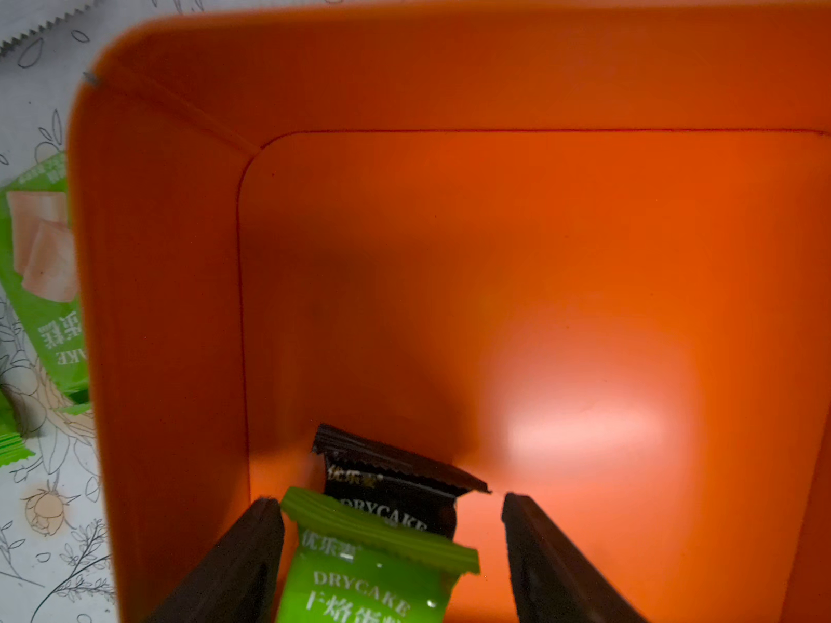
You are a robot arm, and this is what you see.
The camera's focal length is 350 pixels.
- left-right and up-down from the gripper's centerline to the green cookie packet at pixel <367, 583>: left: 0.4 cm, down: 0.6 cm
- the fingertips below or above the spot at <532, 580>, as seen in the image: above
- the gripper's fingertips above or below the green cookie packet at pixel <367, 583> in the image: above
